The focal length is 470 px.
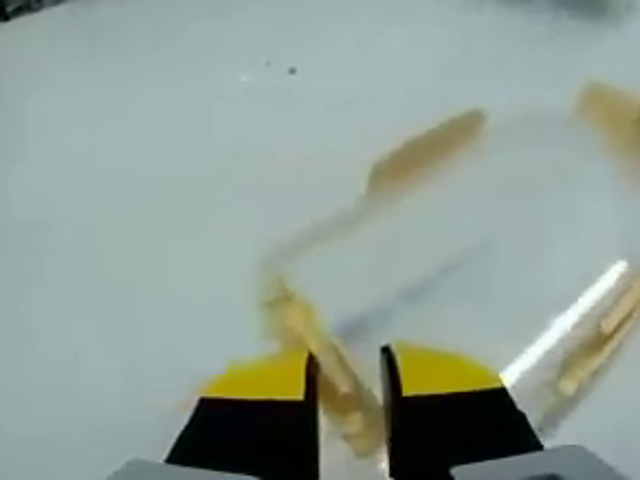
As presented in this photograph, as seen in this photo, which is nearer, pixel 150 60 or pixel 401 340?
pixel 401 340

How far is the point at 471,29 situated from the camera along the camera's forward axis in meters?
0.54

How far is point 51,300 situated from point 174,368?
102 mm

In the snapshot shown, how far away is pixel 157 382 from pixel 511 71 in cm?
44.2

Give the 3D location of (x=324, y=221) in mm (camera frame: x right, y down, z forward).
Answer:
(3, -12, 307)

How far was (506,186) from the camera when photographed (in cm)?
32.0

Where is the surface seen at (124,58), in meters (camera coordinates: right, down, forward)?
(-0.253, -0.217, 0.520)

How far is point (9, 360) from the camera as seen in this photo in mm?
230

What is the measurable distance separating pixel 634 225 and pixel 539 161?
0.10 metres

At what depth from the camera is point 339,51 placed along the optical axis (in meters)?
0.49

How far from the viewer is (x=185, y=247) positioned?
29.4 centimetres

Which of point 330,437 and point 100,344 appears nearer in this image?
point 330,437

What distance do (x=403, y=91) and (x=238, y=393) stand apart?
0.39 meters

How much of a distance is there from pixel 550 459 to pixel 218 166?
0.33 metres

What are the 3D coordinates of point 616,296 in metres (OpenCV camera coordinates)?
(0.181, 0.045, 0.247)

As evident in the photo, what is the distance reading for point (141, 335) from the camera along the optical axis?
0.25 meters

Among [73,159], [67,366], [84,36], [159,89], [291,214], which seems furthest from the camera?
[84,36]

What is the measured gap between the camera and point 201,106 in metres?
0.42

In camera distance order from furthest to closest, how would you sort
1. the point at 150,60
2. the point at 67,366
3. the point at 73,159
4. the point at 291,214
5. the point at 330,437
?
1. the point at 150,60
2. the point at 73,159
3. the point at 291,214
4. the point at 67,366
5. the point at 330,437

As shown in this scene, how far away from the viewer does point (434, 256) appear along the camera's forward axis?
280mm

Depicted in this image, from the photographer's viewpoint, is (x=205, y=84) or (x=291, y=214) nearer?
(x=291, y=214)

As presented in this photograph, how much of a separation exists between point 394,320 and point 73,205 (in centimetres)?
25.0

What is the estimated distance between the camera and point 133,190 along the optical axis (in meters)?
0.34
